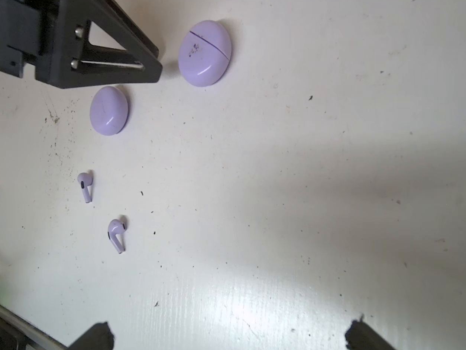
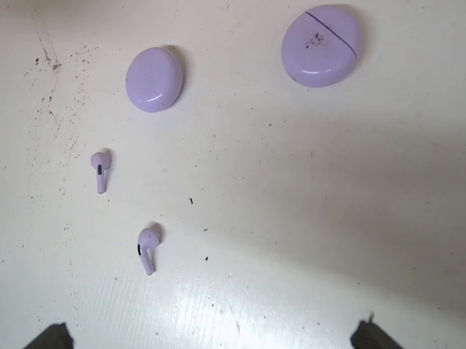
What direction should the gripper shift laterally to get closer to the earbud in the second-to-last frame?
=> left
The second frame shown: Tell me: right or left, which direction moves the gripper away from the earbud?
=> right
